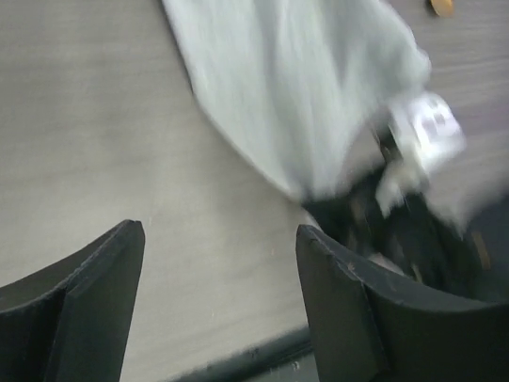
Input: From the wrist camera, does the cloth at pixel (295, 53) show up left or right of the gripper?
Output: right
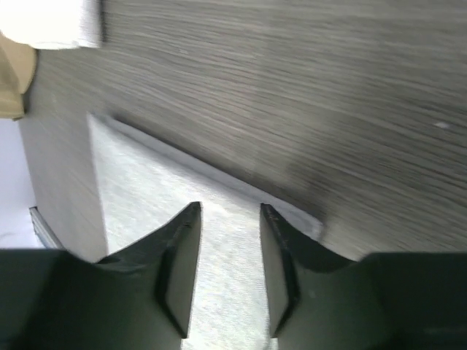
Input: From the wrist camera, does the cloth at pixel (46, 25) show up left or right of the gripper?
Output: left
